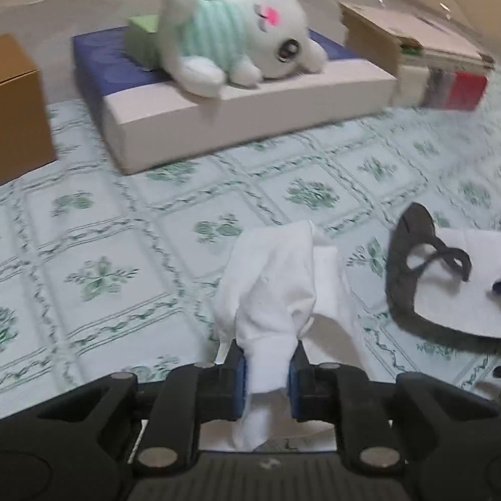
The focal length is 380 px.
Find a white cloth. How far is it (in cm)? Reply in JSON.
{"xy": [283, 291], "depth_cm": 15.0}
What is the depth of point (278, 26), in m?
0.32
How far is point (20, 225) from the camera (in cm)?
26.9
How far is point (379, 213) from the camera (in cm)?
35.2
